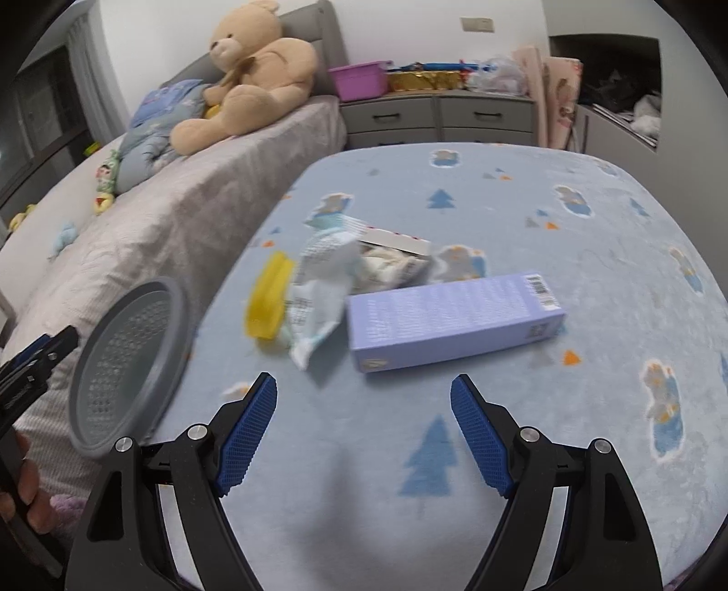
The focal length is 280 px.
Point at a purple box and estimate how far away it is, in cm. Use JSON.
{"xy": [455, 313], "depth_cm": 16.9}
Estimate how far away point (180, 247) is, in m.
0.498
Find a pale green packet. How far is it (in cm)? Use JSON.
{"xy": [318, 295], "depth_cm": 19.0}
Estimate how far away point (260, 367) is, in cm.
21.7
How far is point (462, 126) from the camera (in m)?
1.042
